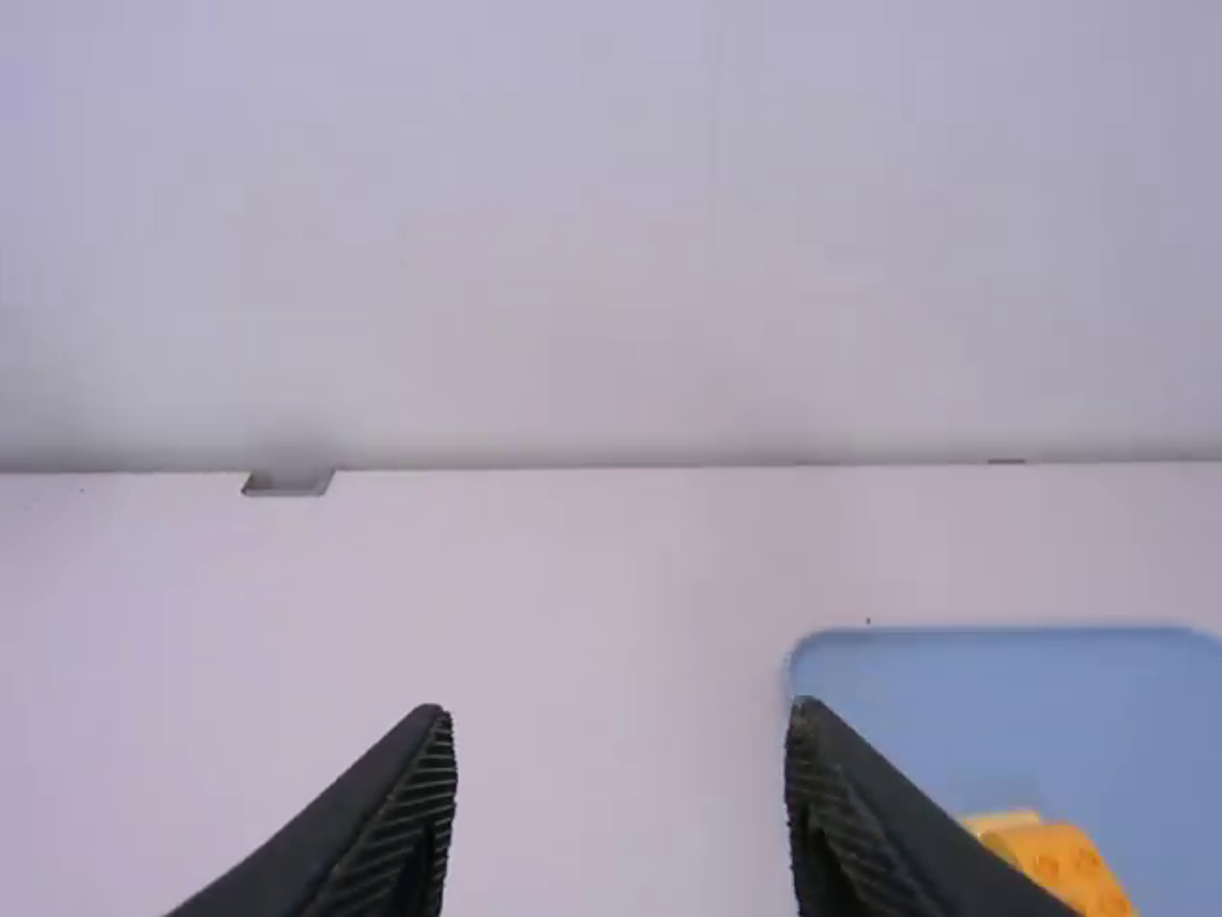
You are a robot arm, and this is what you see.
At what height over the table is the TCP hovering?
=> 27.2 centimetres.
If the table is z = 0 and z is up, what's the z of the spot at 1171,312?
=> 12.5 centimetres.
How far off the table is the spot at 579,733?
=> 0.0 centimetres.
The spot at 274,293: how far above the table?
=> 14.0 centimetres.
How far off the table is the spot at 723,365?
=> 8.2 centimetres.
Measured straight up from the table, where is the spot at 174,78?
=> 27.6 centimetres.
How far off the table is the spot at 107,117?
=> 25.5 centimetres.
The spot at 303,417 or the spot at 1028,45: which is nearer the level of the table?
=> The spot at 303,417.
